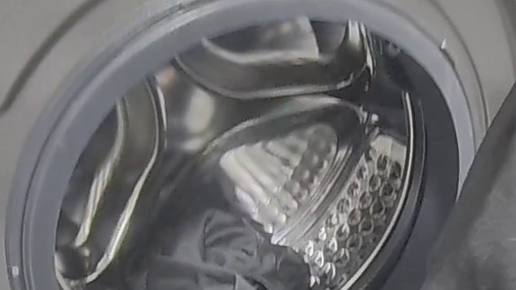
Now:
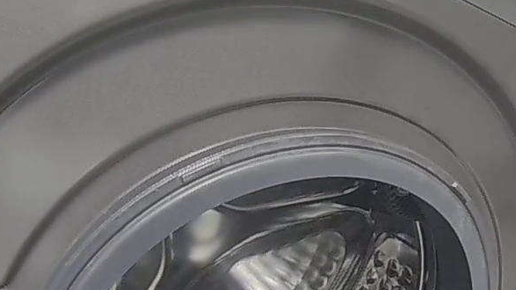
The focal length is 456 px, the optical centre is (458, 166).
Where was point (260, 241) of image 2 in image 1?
[252, 129]
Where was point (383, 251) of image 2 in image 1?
[374, 147]
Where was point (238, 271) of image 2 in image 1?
[229, 164]
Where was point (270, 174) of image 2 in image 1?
[264, 8]
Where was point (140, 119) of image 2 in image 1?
out of view
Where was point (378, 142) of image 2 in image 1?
out of view
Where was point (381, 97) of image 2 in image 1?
out of view
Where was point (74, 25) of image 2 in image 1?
out of view
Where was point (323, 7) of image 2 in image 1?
out of view
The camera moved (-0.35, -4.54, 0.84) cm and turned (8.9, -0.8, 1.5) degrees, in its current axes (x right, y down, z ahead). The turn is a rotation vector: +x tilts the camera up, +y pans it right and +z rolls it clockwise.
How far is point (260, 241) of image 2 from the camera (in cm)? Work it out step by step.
Match in image 1: (252, 129)
Lens distortion: too large to triangulate
Estimated depth ≈ 52.2 cm
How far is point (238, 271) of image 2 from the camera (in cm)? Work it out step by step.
Match in image 1: (229, 164)
Lens distortion: too large to triangulate
Estimated depth ≈ 51.4 cm
